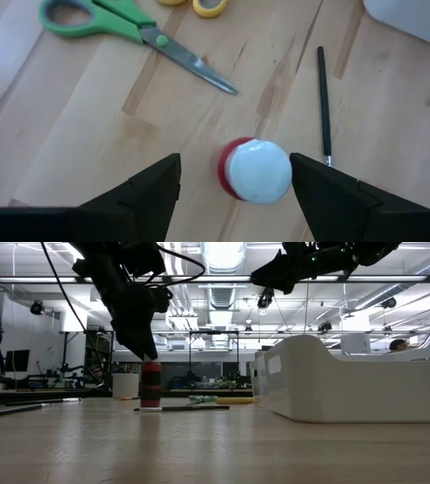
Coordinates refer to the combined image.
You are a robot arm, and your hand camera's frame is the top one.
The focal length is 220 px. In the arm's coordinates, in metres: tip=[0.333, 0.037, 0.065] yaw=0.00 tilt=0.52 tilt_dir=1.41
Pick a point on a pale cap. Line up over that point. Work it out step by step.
Pale cap: at (259, 171)
Going straight down, the gripper lands at: (237, 161)
Offset right in the picture: about 0.007 m
Offset up in the picture: about -0.005 m
Picture right, in the arm's axes = (cos(yaw), sin(yaw)) = (cos(0.00), sin(0.00)) = (1.000, 0.000)
Picture up, in the arm's axes = (-sin(yaw), cos(yaw)) = (0.000, 1.000)
Move = offset right * picture right + offset up * picture up = 0.007 * (1.000, 0.000) + (-0.005) * (0.000, 1.000) = (0.007, -0.005) m
New position = tip + move = (0.333, 0.037) + (0.007, -0.005) = (0.340, 0.032) m
Distance to move = sqrt(0.007^2 + (-0.005)^2) = 0.009 m
Lined up before moving (within 0.02 m)? 0.009 < 0.02, so yes
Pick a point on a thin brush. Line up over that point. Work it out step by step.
Thin brush: at (324, 100)
Going straight down, the gripper lands at: (237, 161)
Offset right in the picture: about 0.097 m
Offset up in the picture: about 0.054 m
Picture right, in the arm's axes = (cos(yaw), sin(yaw)) = (cos(0.00), sin(0.00)) = (1.000, 0.000)
Picture up, in the arm's axes = (-sin(yaw), cos(yaw)) = (0.000, 1.000)
Move = offset right * picture right + offset up * picture up = 0.097 * (1.000, 0.000) + 0.054 * (0.000, 1.000) = (0.097, 0.054) m
New position = tip + move = (0.333, 0.037) + (0.097, 0.054) = (0.430, 0.091) m
Distance to move = sqrt(0.097^2 + 0.054^2) = 0.111 m
Lined up before moving (within 0.02 m)? 0.111 >= 0.02, so no
